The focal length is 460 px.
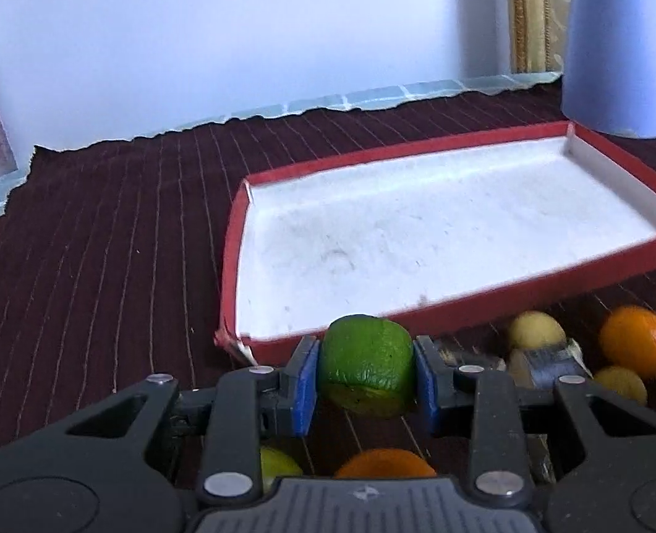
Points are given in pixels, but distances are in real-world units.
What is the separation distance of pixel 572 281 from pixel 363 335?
167 millimetres

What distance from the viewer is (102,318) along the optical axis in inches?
12.31

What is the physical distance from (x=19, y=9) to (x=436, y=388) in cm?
119.7

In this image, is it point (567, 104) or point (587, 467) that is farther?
point (567, 104)

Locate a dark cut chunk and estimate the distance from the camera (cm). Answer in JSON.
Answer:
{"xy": [549, 362], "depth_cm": 18.7}

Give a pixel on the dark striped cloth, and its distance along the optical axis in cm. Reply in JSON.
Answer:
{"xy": [92, 271], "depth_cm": 36.6}

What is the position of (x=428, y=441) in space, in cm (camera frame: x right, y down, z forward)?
(4.5, 8.3, 20.3)

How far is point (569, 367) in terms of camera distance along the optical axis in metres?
0.184

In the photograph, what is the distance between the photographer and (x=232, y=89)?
3.020 feet

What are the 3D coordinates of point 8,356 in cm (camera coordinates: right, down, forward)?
(-24.6, 7.2, 28.9)

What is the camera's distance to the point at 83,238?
0.417 meters

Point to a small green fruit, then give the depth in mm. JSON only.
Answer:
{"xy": [277, 463], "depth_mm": 179}

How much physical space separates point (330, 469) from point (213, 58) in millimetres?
893

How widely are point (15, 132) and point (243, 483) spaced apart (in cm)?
126.5

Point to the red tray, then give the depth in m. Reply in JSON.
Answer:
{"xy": [494, 311], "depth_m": 0.244}

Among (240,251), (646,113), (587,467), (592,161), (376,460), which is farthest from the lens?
(646,113)

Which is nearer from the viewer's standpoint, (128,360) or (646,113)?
(128,360)

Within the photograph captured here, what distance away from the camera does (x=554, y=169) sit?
38.4cm

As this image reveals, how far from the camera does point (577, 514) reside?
0.163ft

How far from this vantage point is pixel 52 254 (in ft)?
1.324

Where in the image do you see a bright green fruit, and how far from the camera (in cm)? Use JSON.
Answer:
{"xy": [367, 365], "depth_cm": 13.3}

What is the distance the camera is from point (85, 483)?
0.192 ft
